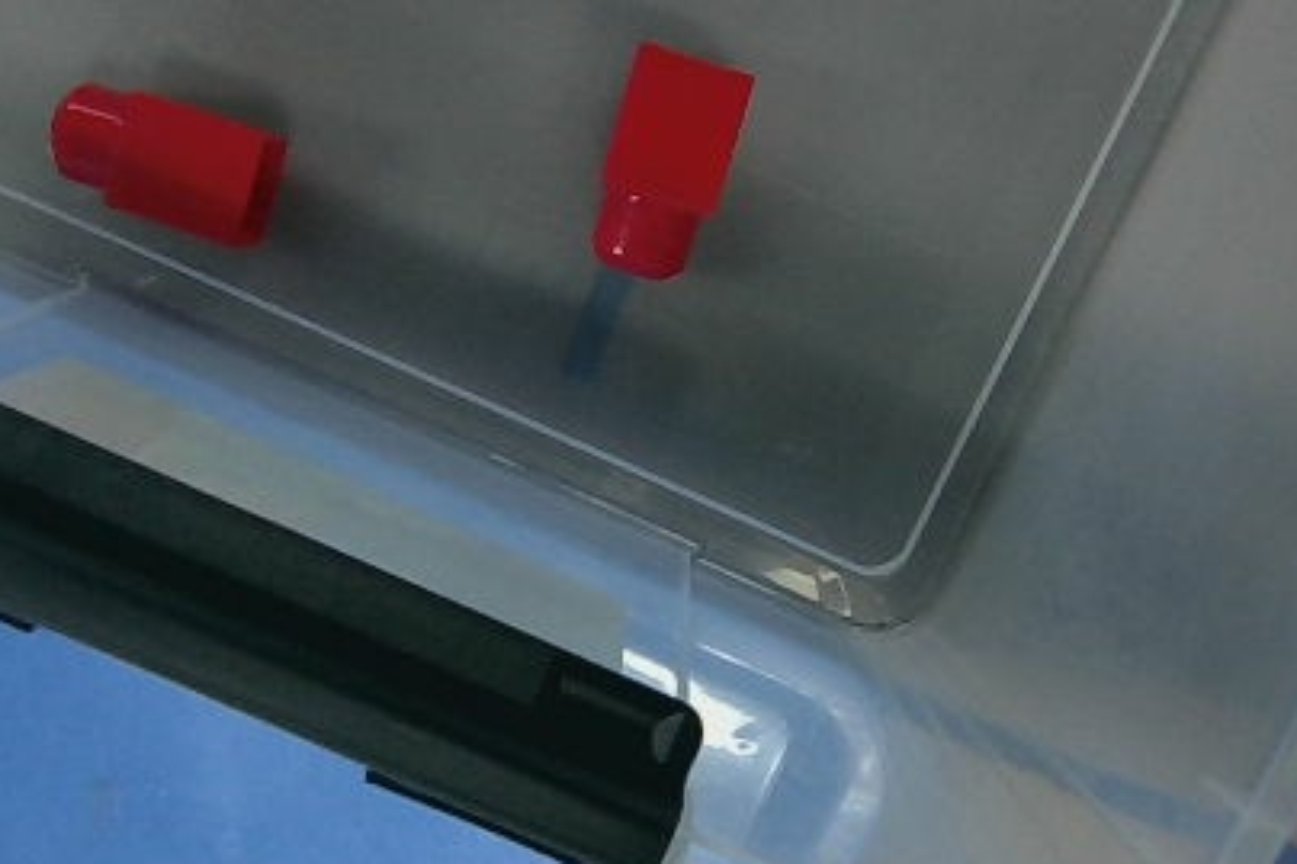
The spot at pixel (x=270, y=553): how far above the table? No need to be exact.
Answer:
The spot at pixel (x=270, y=553) is 16 cm above the table.
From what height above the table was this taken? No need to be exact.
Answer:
The lens's height over the table is 43 cm.
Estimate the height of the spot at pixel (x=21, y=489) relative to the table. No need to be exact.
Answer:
Measured up from the table, the spot at pixel (x=21, y=489) is at 17 cm.
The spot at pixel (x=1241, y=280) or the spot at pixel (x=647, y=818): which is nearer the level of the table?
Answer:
The one that's lower is the spot at pixel (x=1241, y=280).
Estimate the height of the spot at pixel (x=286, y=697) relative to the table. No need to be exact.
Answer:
Relative to the table, the height of the spot at pixel (x=286, y=697) is 17 cm.
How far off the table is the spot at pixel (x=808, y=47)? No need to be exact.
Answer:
Measured up from the table, the spot at pixel (x=808, y=47) is at 0 cm.
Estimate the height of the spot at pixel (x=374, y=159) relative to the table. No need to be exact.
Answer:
Measured up from the table, the spot at pixel (x=374, y=159) is at 0 cm.
